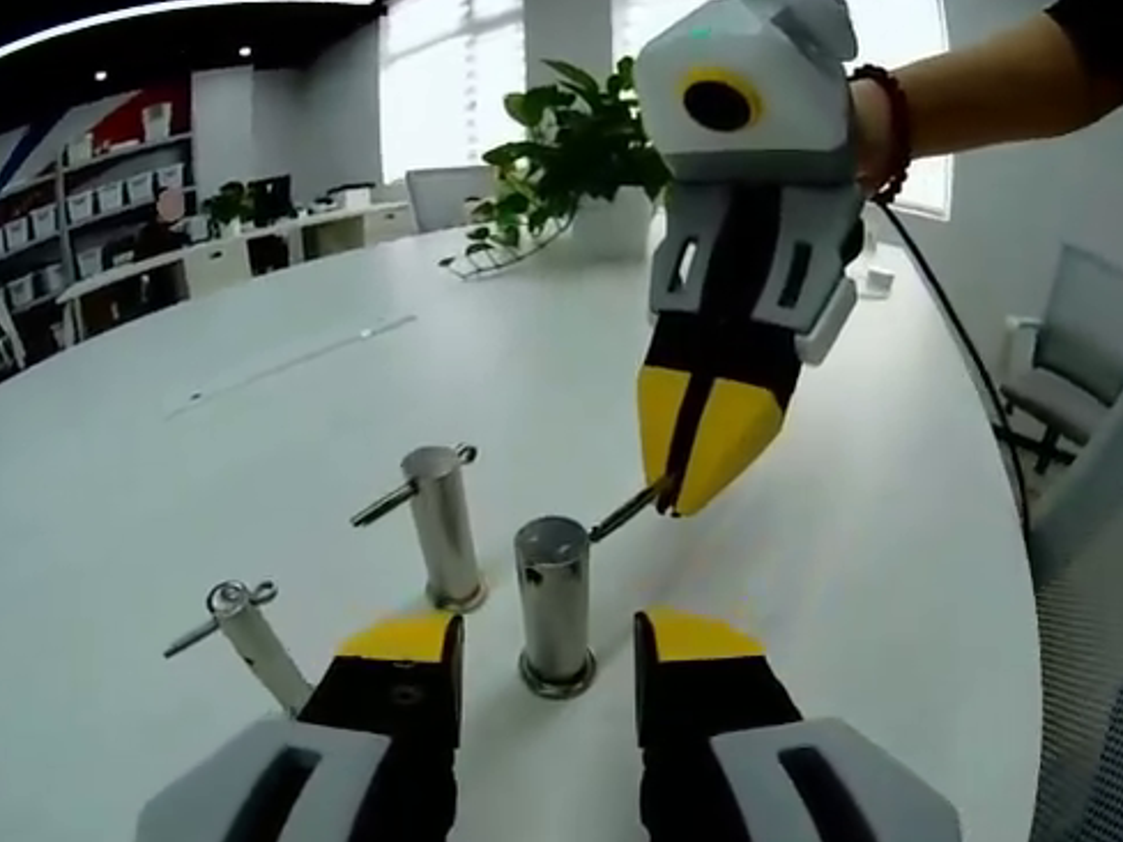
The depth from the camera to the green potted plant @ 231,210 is 263.1 cm.
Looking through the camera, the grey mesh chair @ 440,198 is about 162.8 cm away.
